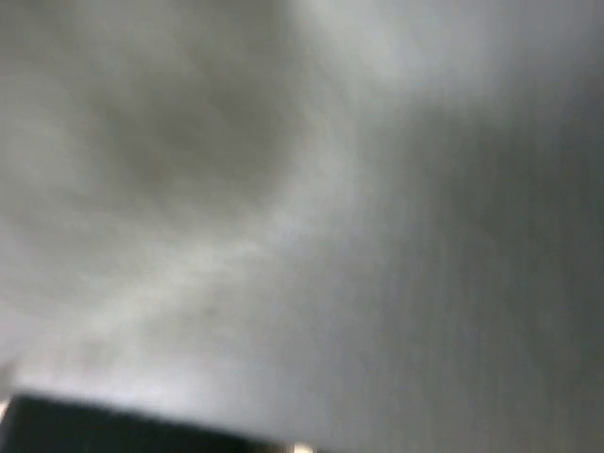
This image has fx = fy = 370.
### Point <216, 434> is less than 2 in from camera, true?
Yep

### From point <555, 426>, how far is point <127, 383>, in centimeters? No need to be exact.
That's roughly 3 cm.

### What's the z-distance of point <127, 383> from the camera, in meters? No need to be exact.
0.03 m.

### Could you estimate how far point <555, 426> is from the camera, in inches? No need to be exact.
It's 1 in away.

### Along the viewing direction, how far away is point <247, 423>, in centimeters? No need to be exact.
Depth: 3 cm.

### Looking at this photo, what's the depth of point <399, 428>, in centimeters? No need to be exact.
The depth is 3 cm.

